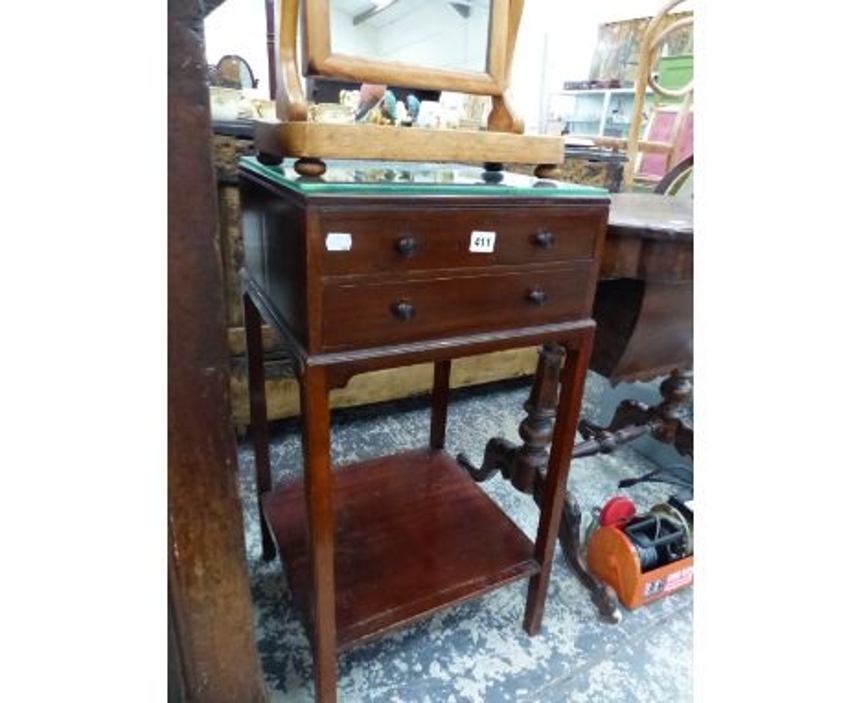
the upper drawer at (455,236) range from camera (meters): 0.872
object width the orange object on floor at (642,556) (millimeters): 218
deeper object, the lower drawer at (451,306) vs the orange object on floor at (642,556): orange object on floor
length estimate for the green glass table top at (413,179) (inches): 19.9
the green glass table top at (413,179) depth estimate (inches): 35.7
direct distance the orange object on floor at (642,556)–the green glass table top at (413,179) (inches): 36.2
